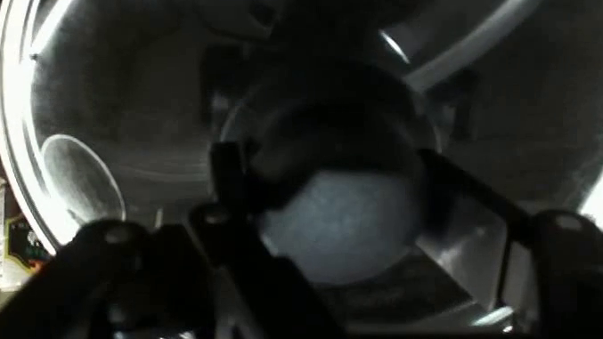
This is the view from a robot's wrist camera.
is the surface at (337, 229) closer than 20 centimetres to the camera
yes

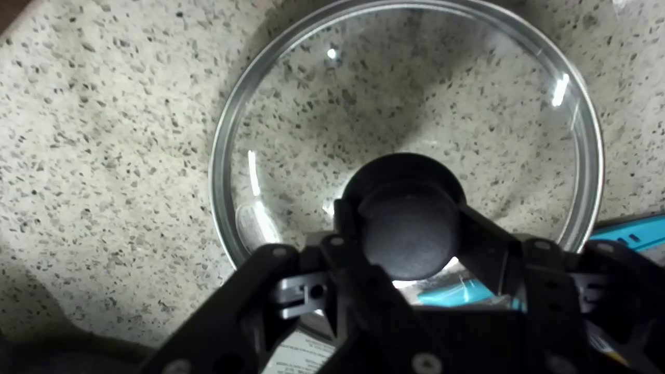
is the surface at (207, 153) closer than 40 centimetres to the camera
yes

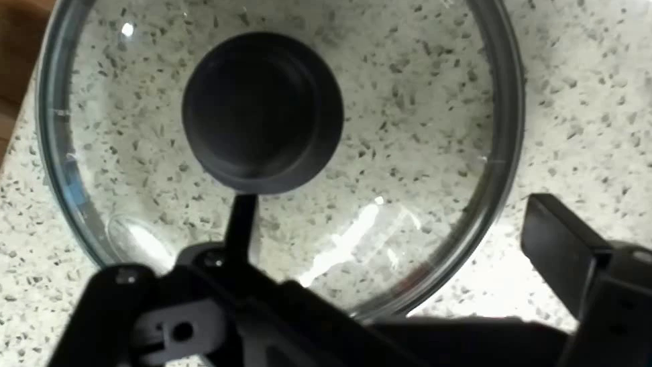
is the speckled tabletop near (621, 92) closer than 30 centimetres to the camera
yes

